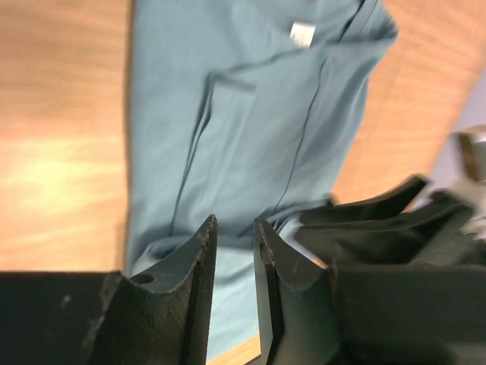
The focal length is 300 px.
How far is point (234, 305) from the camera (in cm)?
35.8
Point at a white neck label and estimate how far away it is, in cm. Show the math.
Location: (303, 32)
Endpoints: (299, 46), (304, 23)
Size in pixels = sqrt((304 - 299)**2 + (46 - 23)**2) = 24 px
Physical size ~ 1.9 cm
Depth = focal length * physical size / size in pixels = 300 * 1.9 / 24 = 23.8 cm
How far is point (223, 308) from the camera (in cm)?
34.3
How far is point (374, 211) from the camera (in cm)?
26.7
